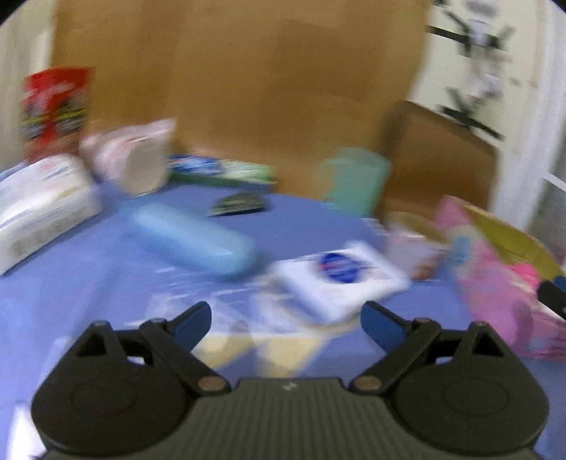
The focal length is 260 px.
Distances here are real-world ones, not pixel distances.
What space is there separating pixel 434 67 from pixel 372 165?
0.28m

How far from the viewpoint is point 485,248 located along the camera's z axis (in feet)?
0.83

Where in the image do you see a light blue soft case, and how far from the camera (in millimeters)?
(193, 237), 210 millimeters

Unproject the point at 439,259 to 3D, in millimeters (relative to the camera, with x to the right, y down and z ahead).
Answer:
(174, 22, 270)

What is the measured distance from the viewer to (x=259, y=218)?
13.14 inches

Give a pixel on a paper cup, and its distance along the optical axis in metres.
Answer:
[412,237], 0.263 metres

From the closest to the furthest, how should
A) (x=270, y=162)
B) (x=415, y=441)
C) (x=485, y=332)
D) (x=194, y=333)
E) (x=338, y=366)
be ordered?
(x=415, y=441), (x=485, y=332), (x=194, y=333), (x=338, y=366), (x=270, y=162)

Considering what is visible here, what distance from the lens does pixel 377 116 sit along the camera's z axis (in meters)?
0.43

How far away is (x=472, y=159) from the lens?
45.2cm

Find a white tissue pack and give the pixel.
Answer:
[39, 205]

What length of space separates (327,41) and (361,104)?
0.431 ft

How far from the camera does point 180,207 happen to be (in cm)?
31.0

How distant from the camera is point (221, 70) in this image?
1.199 feet

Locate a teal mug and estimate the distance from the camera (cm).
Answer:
(354, 180), 39.8 cm

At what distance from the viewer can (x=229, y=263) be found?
0.677ft

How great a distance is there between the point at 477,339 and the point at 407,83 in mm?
490

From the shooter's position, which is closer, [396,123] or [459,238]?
[459,238]

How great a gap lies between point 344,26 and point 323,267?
411mm

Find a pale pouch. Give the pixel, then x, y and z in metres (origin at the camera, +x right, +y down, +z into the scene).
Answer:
[142,159], at (-0.193, -0.105, 0.294)

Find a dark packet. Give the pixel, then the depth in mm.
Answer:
(239,203), 336 mm

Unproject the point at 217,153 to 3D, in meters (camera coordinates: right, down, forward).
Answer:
(-0.130, -0.157, 0.445)

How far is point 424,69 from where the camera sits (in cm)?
38.3

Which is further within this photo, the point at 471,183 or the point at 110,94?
the point at 471,183
